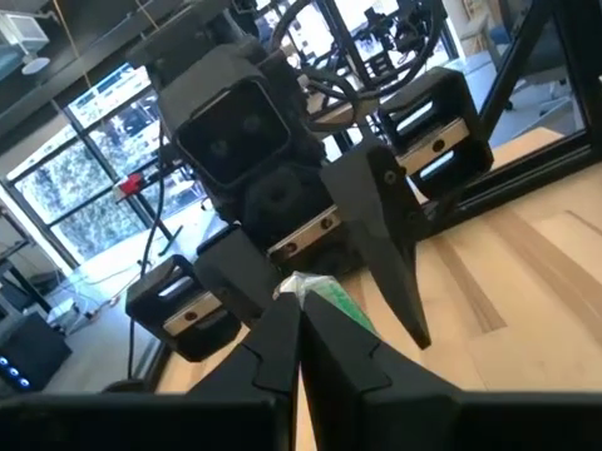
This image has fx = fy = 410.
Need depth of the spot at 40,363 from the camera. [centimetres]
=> approx. 305.8cm
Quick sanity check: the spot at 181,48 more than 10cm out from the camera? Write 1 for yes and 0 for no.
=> 1
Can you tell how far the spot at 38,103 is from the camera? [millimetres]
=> approx. 4270mm
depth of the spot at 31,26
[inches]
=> approx. 147.3in
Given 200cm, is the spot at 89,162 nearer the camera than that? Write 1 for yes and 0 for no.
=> 0
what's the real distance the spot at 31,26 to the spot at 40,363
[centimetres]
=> approx. 319.7cm
